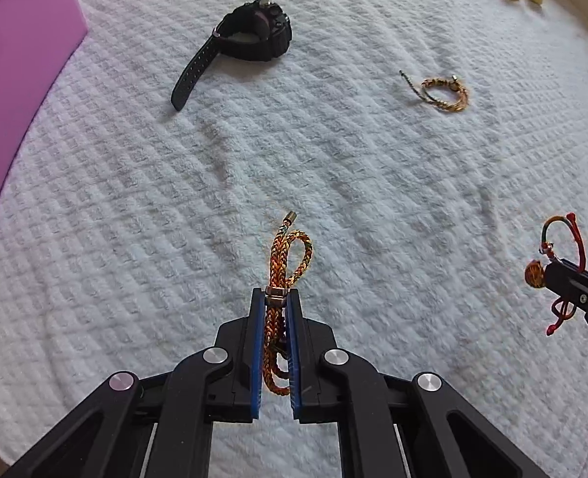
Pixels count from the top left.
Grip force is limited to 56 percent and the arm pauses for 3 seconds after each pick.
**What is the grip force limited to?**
The grip force is limited to 56 percent.

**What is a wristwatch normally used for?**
It is worn on the wrist to tell the time.

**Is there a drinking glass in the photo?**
No, there isn't one.

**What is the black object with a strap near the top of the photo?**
It is a black wristwatch.

**Is the point at x=422, y=308 more distant from the camera than 0.47 m?**
nope

**How far off is the white waffle-textured blanket near x=324, y=167 from whoever took this picture? Answer in a sentence.**
The range from the camera to the white waffle-textured blanket near x=324, y=167 is 0.220 m.

